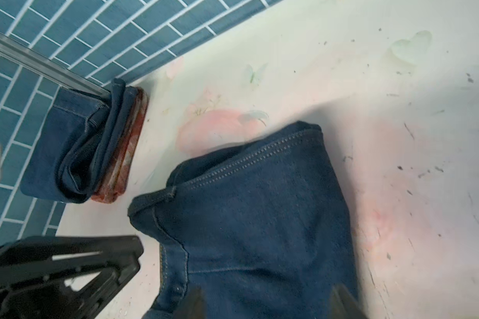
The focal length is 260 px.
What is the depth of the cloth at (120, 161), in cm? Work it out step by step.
True size ≈ 19.9 cm
Endpoints: (104, 202), (147, 99)
Apparent size = √((147 − 104)² + (202 − 99)²) = 112 px
Distance from the camera = focal length × true size / apparent size = 260 × 19.9 / 112 = 46.2 cm
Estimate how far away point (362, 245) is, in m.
0.212
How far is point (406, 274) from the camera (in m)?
0.189
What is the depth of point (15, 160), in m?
0.589
